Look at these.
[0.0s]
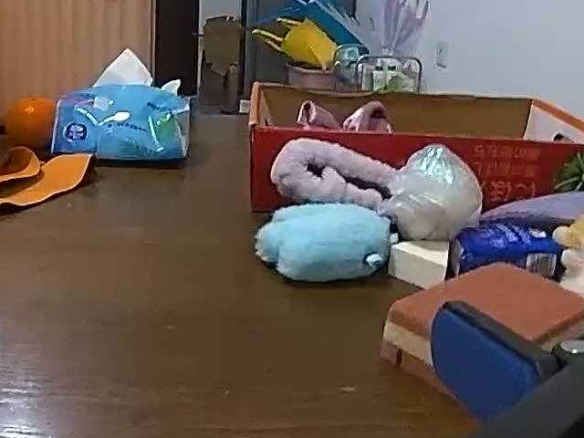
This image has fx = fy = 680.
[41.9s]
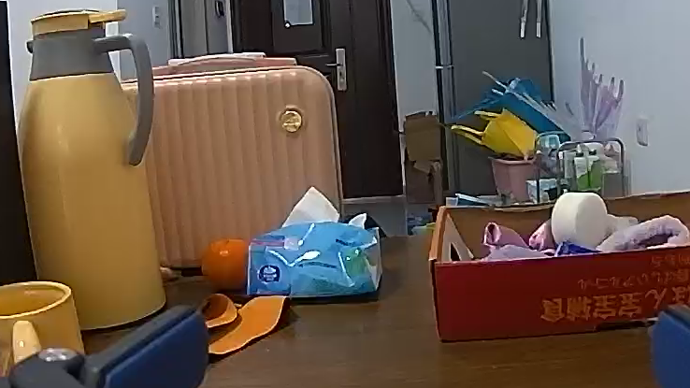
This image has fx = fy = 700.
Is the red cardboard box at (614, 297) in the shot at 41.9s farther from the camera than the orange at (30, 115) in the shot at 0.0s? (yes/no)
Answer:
no
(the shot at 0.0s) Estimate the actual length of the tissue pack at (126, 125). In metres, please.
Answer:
0.133 m
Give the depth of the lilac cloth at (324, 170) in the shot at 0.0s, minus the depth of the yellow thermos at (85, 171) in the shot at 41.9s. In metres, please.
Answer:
-0.122 m
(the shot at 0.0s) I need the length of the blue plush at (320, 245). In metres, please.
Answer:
0.090 m
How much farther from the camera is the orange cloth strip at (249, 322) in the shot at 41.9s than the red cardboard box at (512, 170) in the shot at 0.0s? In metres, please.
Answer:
0.098 m
